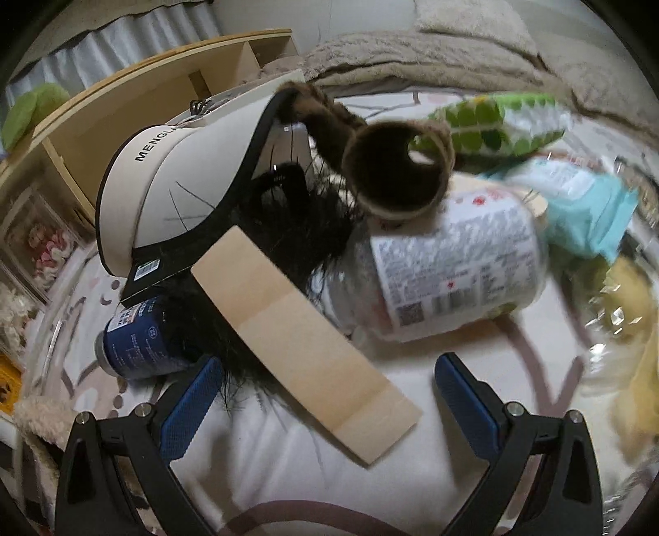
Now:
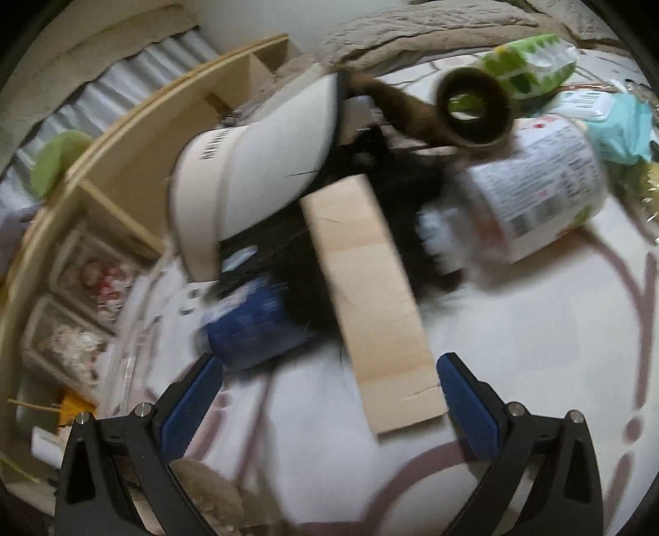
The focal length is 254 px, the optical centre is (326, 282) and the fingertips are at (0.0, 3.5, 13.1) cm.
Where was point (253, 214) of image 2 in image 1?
[161, 230]
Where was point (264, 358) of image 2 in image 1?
[148, 375]
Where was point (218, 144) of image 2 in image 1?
[155, 146]
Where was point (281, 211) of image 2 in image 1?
[185, 235]
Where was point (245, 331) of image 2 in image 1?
[133, 349]
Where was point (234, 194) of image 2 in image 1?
[149, 205]
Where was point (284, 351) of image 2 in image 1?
[166, 372]
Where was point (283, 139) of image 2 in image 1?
[204, 160]
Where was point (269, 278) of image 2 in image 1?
[158, 304]
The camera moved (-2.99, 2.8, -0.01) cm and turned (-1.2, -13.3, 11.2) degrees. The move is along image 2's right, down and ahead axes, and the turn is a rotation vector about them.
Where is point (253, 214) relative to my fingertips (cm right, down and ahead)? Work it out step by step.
Same point in image 1: (161, 230)
Lens distortion: noticeable, but triangulation still works here
Without the rotation = (161, 230) rotated by (1.2, 13.3, -11.2) degrees = (228, 255)
Disparity in y = 255 − 214 = 41 px
Pixels from centre = 255 − 282 = -27 px
Depth = (focal length × move down − pixels from centre × move ahead) ÷ disparity = (254 × 2.8 − (-27) × (-0.01)) ÷ 41 = (711.2 − 0.27) ÷ 41 = 710.93 ÷ 41 = 17.3 cm
Right of the camera ≈ -5.3 cm
Down from the camera ≈ -5.0 cm
Offset = (right, down, depth) − fingertips = (-5.3, -5.0, 17.3) − (0.0, 3.5, 13.1) = (-5.3, -8.5, 4.2) cm
Between the fingers? no
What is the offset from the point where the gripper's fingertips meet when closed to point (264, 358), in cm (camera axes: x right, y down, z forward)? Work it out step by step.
Same point in image 1: (148, 375)
Lens distortion: too large to triangulate
Depth by eye ≈ 15.0 cm
Right of the camera ≈ -3.9 cm
Down from the camera ≈ 4.7 cm
Offset = (right, down, depth) − fingertips = (-3.9, 4.7, 15.0) − (0.0, 3.5, 13.1) = (-3.9, 1.2, 1.9) cm
Between the fingers? no
